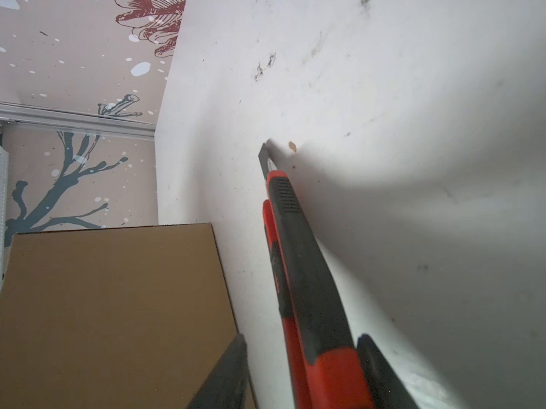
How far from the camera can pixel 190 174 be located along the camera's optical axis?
0.407 m

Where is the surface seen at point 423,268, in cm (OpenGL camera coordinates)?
(5.4, -2.2, -8.5)

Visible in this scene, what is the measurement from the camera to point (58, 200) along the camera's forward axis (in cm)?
75.6

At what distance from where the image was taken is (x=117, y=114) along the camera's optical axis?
78.8 cm

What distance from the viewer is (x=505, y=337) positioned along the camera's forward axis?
2.53 inches

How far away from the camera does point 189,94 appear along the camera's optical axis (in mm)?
400

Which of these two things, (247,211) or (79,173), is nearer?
(247,211)

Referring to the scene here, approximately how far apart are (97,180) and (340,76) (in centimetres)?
87.1

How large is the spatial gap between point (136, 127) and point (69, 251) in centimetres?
69.9

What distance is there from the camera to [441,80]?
0.077 m

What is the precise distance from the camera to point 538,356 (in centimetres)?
5.8

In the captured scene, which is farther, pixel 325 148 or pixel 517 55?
pixel 325 148

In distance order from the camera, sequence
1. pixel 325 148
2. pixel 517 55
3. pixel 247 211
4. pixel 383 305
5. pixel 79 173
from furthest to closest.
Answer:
1. pixel 79 173
2. pixel 247 211
3. pixel 325 148
4. pixel 383 305
5. pixel 517 55

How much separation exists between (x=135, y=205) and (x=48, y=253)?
64.3 cm

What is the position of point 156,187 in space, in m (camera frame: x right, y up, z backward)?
(-0.372, 0.053, -0.870)

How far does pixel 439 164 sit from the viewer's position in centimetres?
7.8

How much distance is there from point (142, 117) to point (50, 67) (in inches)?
8.97

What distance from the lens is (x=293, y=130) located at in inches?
6.08

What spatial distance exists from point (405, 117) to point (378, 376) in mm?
81

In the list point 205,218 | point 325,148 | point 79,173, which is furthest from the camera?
point 79,173

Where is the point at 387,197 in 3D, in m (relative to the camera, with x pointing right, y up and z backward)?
(0.046, 0.003, -0.097)

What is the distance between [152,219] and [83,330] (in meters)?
0.682

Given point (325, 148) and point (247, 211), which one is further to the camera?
point (247, 211)
